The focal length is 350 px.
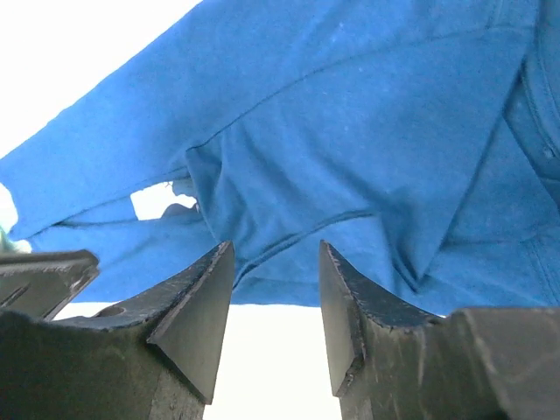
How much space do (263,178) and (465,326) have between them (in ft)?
0.714

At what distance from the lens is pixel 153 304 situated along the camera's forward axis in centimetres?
8.2

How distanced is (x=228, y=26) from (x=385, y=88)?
0.388 ft

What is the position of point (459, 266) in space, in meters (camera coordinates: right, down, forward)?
(0.093, 0.031, 0.183)

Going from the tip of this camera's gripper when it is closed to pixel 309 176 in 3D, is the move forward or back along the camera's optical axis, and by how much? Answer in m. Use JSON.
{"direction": "forward", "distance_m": 0.081}

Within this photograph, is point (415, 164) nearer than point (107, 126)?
Yes

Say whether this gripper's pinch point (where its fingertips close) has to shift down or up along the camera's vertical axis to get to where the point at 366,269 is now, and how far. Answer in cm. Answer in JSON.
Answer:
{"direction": "down", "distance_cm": 2.0}

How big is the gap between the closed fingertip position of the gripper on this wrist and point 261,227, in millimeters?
112

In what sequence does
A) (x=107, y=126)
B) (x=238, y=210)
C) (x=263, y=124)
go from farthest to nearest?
(x=107, y=126) > (x=238, y=210) > (x=263, y=124)

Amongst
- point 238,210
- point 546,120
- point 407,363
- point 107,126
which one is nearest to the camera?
point 407,363

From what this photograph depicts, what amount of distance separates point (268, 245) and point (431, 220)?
120 mm

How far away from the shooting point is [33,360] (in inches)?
1.53

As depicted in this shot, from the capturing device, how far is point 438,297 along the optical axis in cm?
19.4

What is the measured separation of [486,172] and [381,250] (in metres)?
0.072

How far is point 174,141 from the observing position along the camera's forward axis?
0.945 feet

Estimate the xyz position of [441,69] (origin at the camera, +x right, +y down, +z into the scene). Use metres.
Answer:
(0.078, -0.070, 0.173)

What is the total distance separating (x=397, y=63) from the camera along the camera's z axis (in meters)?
0.184

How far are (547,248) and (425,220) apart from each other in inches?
2.25

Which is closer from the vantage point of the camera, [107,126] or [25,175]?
[107,126]

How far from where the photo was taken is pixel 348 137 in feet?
0.687

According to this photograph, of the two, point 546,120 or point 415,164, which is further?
point 415,164

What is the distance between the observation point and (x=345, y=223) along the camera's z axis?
220mm

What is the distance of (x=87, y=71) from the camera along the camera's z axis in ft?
1.069

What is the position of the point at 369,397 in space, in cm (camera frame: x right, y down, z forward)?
(1.6, 3.6, 6.5)

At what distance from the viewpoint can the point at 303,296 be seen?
0.844 feet

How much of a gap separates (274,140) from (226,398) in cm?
27.0

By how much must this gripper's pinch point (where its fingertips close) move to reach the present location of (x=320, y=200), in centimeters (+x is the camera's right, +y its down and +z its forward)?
(2.8, -2.3, 8.1)
